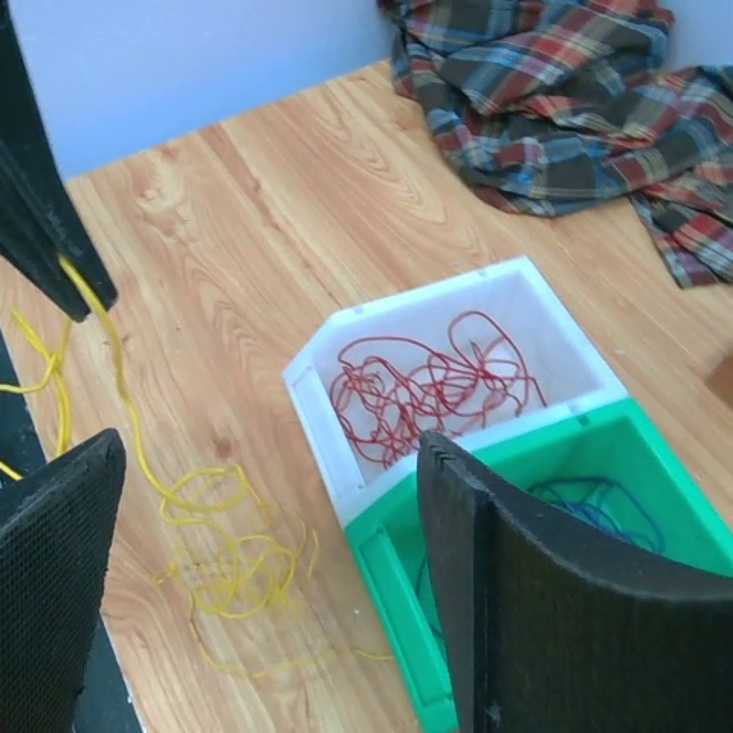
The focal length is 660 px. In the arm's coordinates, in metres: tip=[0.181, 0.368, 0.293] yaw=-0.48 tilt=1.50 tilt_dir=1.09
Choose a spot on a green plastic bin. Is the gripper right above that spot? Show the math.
Green plastic bin: at (607, 443)
Where the gripper would land: (308, 684)
Gap right in the image ≈ 0.179 m
Gap up in the image ≈ 0.117 m
Image right, in the arm's axes = (cos(yaw), sin(yaw)) = (cos(-0.48), sin(-0.48)) = (0.887, -0.462)
Image up, in the arm's axes = (-sin(yaw), cos(yaw)) = (0.462, 0.887)
Move = gap right * image right + gap up * image up = 0.179 * (0.887, -0.462) + 0.117 * (0.462, 0.887) = (0.213, 0.021) m
New position = tip + move = (0.181, 0.368) + (0.213, 0.021) = (0.394, 0.389) m
Distance to move = sqrt(0.213^2 + 0.021^2) = 0.214 m
Lined up (within 0.02 m)? 0.214 >= 0.02, so no
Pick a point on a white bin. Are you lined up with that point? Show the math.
White bin: at (504, 290)
Where the gripper would land: (308, 684)
Gap right in the image ≈ 0.138 m
Gap up in the image ≈ 0.231 m
Image right, in the arm's axes = (cos(yaw), sin(yaw)) = (cos(-0.48), sin(-0.48)) = (0.887, -0.462)
Image up, in the arm's axes = (-sin(yaw), cos(yaw)) = (0.462, 0.887)
Move = gap right * image right + gap up * image up = 0.138 * (0.887, -0.462) + 0.231 * (0.462, 0.887) = (0.229, 0.141) m
New position = tip + move = (0.181, 0.368) + (0.229, 0.141) = (0.410, 0.509) m
Distance to move = sqrt(0.229^2 + 0.141^2) = 0.269 m
Lined up (within 0.02 m)? 0.269 >= 0.02, so no
